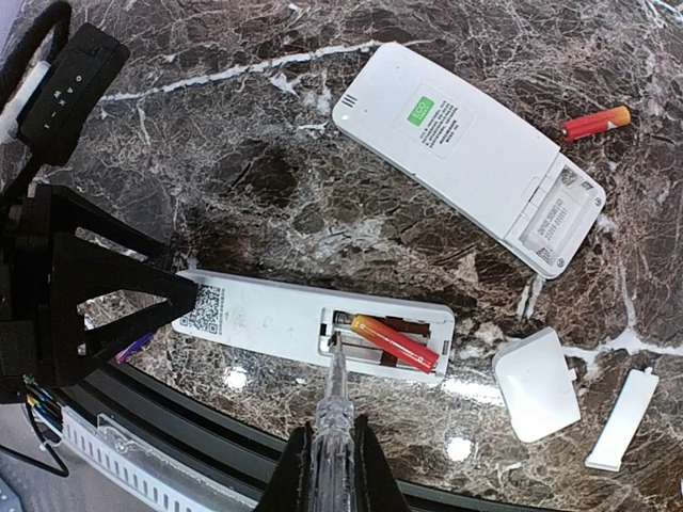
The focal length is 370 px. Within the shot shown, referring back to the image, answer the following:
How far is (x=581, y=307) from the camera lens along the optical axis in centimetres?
15.6

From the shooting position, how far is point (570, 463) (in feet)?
0.511

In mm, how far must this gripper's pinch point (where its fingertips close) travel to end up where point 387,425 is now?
102

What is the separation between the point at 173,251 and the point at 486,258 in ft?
0.590

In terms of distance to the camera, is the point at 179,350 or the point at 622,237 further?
the point at 179,350

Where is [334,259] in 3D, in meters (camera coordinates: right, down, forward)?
(0.002, 0.002, 0.188)

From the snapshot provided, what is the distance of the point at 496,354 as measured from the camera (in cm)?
16.6

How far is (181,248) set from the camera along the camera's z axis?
0.695 ft

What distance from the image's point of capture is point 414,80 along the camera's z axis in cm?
15.8

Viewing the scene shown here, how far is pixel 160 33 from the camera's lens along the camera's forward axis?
217mm

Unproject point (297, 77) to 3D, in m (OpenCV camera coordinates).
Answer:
(-0.019, -0.102, 0.191)

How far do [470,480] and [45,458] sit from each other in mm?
403

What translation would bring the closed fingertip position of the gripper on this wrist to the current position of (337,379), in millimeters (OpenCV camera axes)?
(2, -14, 16)

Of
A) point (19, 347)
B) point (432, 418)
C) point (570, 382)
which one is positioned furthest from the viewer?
point (432, 418)

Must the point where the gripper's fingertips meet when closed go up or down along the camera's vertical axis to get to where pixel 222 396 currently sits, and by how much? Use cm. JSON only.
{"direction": "down", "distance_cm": 3.4}

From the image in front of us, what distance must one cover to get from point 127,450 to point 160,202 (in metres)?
0.193

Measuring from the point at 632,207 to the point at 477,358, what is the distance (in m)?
0.118

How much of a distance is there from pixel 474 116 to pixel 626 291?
12.2cm

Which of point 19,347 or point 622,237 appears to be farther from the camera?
point 622,237

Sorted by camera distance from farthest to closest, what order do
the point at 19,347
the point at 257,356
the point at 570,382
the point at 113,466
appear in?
the point at 113,466 > the point at 257,356 > the point at 570,382 > the point at 19,347

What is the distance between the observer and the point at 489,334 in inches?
6.65

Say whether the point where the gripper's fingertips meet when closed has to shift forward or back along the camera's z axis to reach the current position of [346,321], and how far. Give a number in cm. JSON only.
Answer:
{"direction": "forward", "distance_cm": 7.5}

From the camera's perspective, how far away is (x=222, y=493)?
0.680 ft

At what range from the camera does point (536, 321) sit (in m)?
0.163

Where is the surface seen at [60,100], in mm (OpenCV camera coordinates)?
(-95, -54, 95)

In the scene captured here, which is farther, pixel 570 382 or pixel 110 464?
pixel 110 464

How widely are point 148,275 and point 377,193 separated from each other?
0.116 meters
